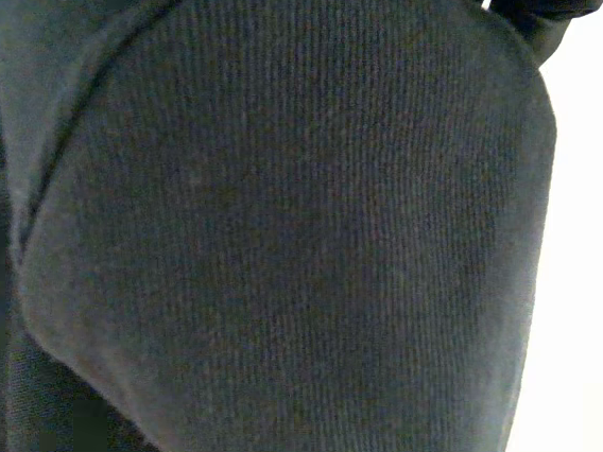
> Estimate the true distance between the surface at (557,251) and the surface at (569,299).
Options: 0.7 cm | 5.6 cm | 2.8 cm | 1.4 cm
5.6 cm
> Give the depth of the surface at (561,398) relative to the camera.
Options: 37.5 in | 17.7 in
17.7 in
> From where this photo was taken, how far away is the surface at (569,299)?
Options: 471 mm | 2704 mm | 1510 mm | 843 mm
471 mm
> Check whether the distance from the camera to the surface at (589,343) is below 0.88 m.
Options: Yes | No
Yes
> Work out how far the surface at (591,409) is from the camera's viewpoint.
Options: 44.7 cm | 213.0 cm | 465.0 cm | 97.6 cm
44.7 cm
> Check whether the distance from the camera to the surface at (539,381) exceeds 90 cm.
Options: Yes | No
No
